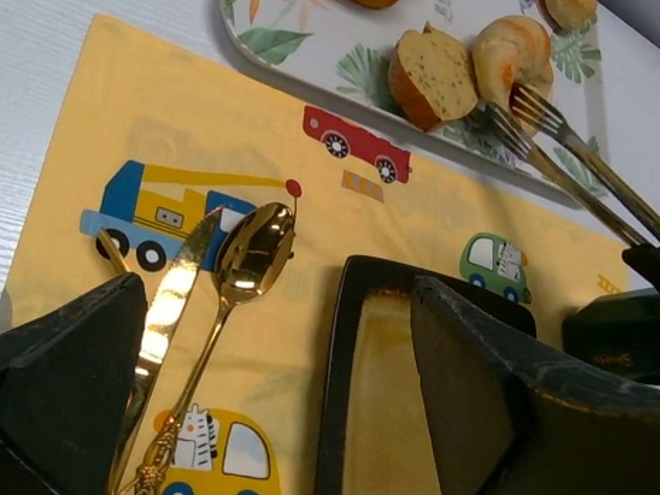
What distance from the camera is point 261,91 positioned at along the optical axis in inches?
15.14

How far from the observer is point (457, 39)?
512mm

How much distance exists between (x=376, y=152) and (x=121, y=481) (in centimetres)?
28.6

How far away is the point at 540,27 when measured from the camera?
487mm

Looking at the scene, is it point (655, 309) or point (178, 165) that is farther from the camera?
point (655, 309)

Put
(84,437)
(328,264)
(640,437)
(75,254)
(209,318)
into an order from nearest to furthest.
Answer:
1. (640,437)
2. (84,437)
3. (75,254)
4. (209,318)
5. (328,264)

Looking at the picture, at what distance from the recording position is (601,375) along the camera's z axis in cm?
8.6

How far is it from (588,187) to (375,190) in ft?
0.94

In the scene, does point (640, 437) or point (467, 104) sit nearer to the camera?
point (640, 437)

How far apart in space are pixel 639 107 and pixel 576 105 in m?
0.15

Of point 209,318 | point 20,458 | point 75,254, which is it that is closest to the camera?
point 20,458

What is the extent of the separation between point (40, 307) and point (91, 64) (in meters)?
0.15

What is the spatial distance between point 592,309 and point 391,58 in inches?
11.09

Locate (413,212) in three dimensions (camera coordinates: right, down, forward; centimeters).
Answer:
(6.6, -2.8, 44.6)

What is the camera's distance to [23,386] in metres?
0.08

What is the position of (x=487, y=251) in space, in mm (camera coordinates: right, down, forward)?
(134, 3, 487)

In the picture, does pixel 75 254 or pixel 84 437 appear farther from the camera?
pixel 75 254

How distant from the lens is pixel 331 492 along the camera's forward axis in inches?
13.08

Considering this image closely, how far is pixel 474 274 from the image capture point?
47.1 centimetres

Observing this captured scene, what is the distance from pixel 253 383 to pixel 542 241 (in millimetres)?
325

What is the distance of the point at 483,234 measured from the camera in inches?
19.19

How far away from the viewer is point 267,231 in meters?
0.33

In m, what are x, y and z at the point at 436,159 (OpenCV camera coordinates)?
(0.089, -0.074, 0.473)
